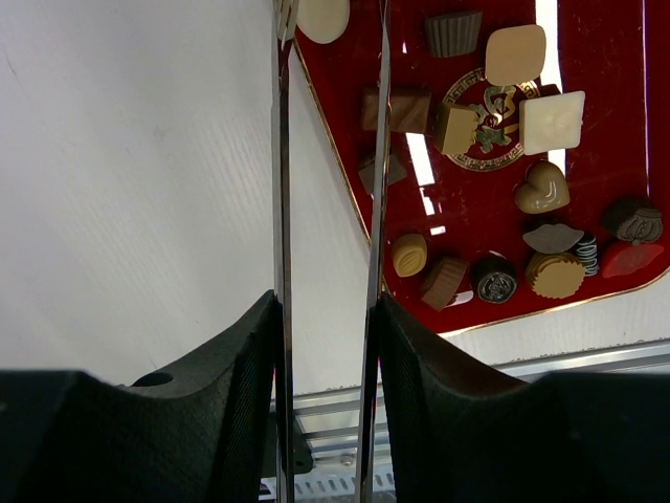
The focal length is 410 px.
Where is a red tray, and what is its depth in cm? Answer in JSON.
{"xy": [612, 42], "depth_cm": 19.7}
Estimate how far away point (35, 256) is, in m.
0.28
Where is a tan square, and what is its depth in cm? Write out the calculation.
Position in the image: (515, 49)
Edge pixels: (486, 55), (544, 55)
Span in pixels = 544 - 486 = 58 px
Physical span ≈ 2.7 cm
Depth = focal length * physical span / span in pixels = 410 * 2.7 / 58 = 19.1 cm
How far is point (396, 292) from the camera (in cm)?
26.3
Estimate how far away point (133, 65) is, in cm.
22.0
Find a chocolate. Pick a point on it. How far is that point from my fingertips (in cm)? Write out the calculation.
Where the fingertips would meet: at (326, 304), depth ≈ 14.9 cm
Chocolate: at (492, 275), depth ≈ 24.7 cm
Ahead = object depth - fingertip depth = 24.7 - 14.9 = 9.8 cm
Right of the fingertips ≈ 9.8 cm
Down from the fingertips ≈ -0.5 cm
Straight-line distance = sqrt(ahead^2 + right^2 + down^2) = sqrt(9.8^2 + 9.8^2 + (-0.5)^2) = 13.9 cm
